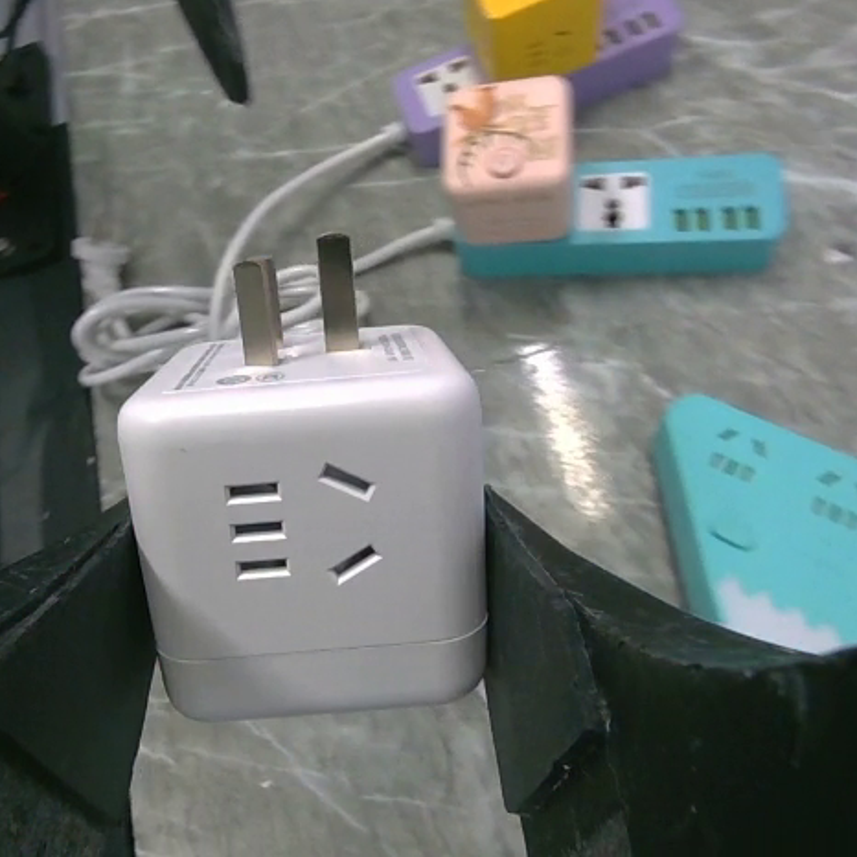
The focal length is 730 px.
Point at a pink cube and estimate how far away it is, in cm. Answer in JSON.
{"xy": [508, 129], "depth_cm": 32.2}
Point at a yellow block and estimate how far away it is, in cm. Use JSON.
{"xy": [534, 24], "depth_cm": 35.8}
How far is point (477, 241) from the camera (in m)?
0.367
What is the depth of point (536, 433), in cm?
36.8
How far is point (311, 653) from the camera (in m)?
0.117
